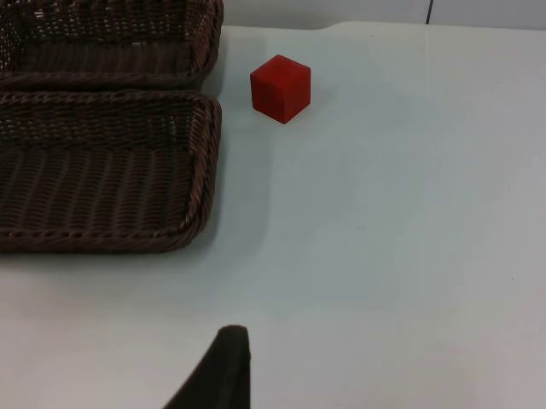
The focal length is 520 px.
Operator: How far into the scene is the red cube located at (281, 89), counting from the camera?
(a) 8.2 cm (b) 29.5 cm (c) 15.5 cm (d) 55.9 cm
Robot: (d) 55.9 cm
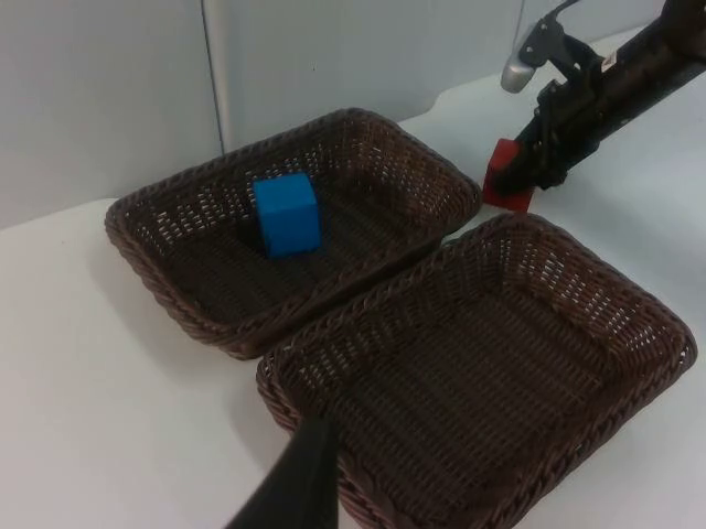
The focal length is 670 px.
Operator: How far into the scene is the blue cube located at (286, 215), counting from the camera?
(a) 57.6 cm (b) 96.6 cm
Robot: (a) 57.6 cm
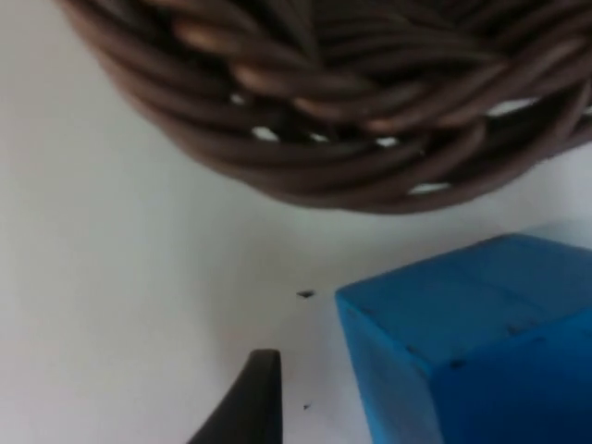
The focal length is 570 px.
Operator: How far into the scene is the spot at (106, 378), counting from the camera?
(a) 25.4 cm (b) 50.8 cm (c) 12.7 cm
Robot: (c) 12.7 cm
